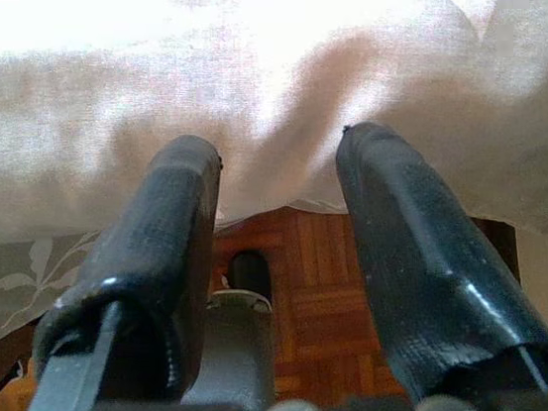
(1) Give me the range from the camera to pixel (306, 176). Report lengths in centimeters. Digits only.
Solution: 14.1
(2) How far apart are pixel (306, 176) and pixel (164, 208) in real space, point to point in centimeters? Digits only.
Solution: 8.3
(3) Tell me the distance from the viewpoint to pixel (312, 384). Report lengths in centimeters. Digits only.
Solution: 76.1
(4) Identify the one closer to the camera: pixel (454, 49) or pixel (164, 208).
Solution: pixel (164, 208)
(5) So how far away from us is pixel (398, 63) in this picture in centimeters? Digits only.
Solution: 12.3
(6) From the camera, how far is pixel (164, 22) in centimeters? Digits only.
Solution: 12.5
